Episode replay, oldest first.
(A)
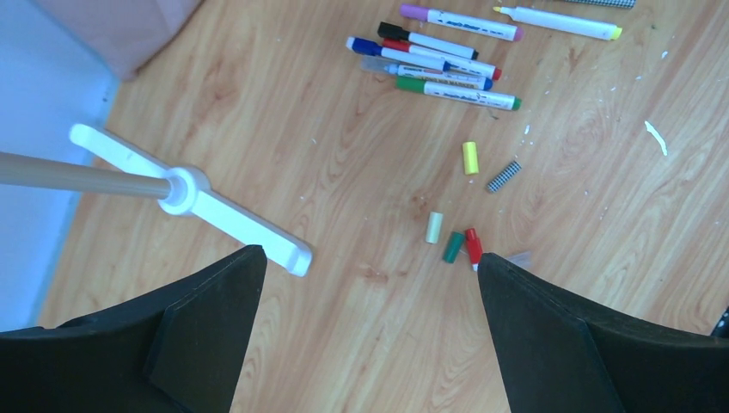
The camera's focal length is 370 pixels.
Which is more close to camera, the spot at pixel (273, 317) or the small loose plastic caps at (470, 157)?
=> small loose plastic caps at (470, 157)
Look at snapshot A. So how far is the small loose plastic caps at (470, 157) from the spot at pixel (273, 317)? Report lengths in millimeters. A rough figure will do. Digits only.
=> 281
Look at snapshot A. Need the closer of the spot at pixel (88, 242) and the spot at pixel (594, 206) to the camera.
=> spot at pixel (594, 206)
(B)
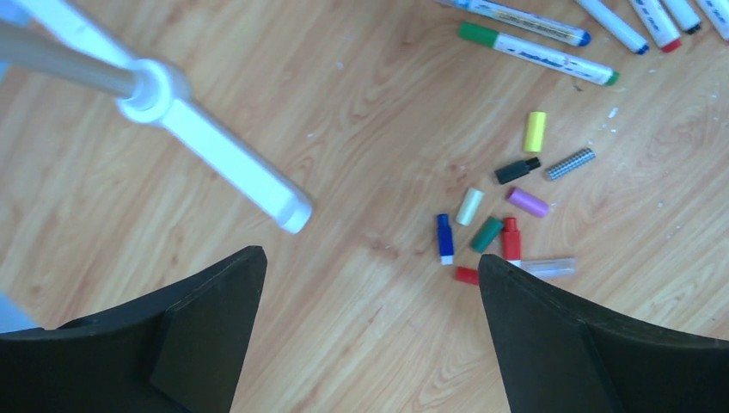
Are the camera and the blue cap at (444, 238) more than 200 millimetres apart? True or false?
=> true
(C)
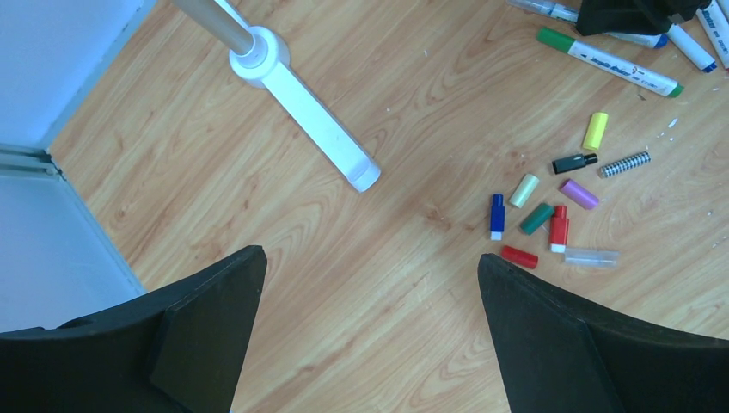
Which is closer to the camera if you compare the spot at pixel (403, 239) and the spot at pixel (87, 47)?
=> spot at pixel (403, 239)
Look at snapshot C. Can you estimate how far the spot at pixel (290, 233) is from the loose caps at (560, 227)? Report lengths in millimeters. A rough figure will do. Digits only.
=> 263
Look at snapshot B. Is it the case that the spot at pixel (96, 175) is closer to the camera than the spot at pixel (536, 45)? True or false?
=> false
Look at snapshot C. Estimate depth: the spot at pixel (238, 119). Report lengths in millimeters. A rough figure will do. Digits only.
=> 417
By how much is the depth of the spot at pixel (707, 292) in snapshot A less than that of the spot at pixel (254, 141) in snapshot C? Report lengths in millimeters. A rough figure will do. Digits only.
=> 99
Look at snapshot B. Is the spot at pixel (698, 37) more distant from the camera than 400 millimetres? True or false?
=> false
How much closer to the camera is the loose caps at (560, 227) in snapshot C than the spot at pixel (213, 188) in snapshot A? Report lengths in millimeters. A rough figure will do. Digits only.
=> 133
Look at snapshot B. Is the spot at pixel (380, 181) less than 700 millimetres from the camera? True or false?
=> true
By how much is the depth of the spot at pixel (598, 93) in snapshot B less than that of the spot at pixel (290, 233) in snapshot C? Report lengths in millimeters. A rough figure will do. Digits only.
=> 120
